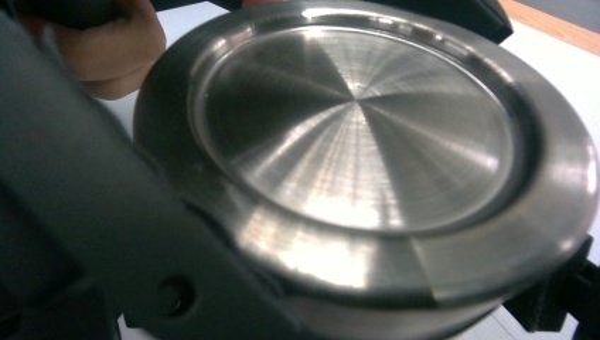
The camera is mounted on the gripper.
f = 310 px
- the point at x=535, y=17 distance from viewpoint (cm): 40.7
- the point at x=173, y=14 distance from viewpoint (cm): 40.2
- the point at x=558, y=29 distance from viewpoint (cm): 38.6
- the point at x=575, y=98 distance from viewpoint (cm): 27.7
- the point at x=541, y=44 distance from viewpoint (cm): 33.4
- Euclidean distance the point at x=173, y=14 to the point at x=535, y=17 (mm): 480
